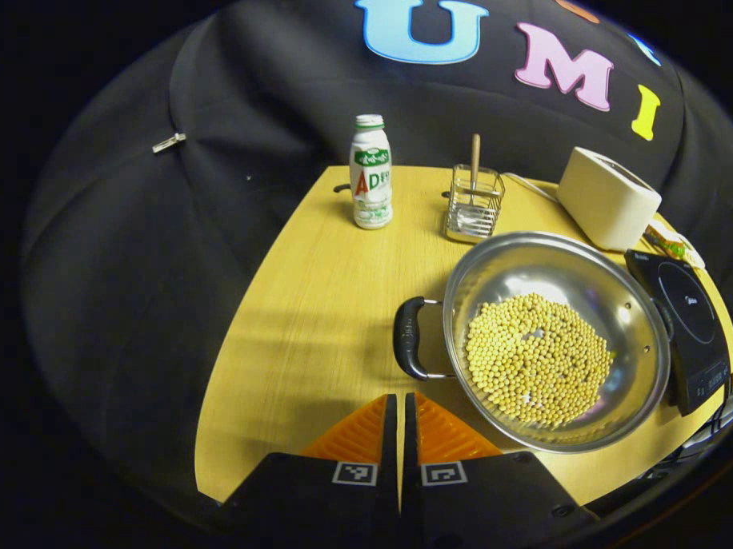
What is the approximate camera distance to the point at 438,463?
6.4cm

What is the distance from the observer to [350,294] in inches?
12.08

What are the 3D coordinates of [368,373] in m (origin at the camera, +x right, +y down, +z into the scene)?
(0.000, 0.109, 0.232)

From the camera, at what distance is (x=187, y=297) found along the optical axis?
0.50 metres

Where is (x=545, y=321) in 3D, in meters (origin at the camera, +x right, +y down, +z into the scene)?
(0.205, 0.062, 0.239)

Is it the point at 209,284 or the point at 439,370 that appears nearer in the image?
the point at 439,370

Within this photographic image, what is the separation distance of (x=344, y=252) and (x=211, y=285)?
436 mm

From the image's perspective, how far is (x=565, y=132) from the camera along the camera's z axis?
473mm

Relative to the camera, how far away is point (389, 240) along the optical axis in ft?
1.25

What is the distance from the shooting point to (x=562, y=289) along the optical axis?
10.10 inches

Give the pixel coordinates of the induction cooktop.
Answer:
(685, 322)

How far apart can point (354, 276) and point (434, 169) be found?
1.458 feet

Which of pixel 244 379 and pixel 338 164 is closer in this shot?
pixel 244 379

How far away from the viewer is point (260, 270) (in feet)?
1.12

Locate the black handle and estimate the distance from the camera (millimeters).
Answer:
(408,339), 178 millimeters

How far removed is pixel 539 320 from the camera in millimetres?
242

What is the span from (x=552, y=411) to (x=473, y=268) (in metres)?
0.19

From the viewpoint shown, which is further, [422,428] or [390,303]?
[390,303]

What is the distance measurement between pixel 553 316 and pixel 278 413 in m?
0.33
